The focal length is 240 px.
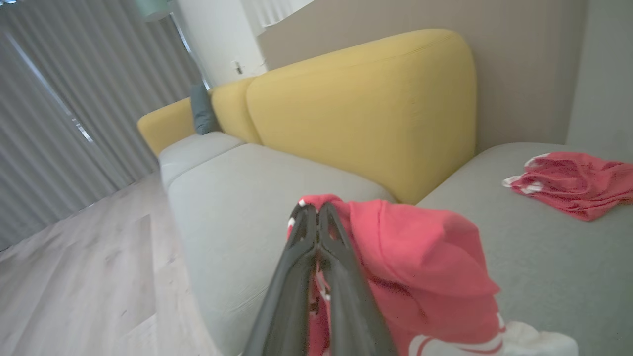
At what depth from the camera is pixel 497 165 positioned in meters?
0.56

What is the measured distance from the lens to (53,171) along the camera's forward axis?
101.12 inches

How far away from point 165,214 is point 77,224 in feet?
4.43

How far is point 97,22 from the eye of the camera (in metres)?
2.44

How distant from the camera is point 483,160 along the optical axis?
1.977ft

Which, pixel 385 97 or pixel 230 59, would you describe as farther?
pixel 230 59

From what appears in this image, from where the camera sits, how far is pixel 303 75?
0.87 m

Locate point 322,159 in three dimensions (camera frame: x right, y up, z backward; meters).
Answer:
(0.022, 0.120, -0.993)

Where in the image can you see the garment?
(420, 256)

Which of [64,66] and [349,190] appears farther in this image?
[64,66]

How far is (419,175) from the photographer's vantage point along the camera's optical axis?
2.150 feet

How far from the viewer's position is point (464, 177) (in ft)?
1.87

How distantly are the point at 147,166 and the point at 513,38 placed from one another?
3.71 meters

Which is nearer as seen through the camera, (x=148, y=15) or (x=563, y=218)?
(x=563, y=218)

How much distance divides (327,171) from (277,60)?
102.6 centimetres

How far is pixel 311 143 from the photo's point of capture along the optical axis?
1004 mm

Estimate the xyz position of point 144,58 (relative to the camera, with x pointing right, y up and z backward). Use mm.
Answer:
(-2044, 1558, -2773)

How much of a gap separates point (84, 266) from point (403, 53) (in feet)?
7.27
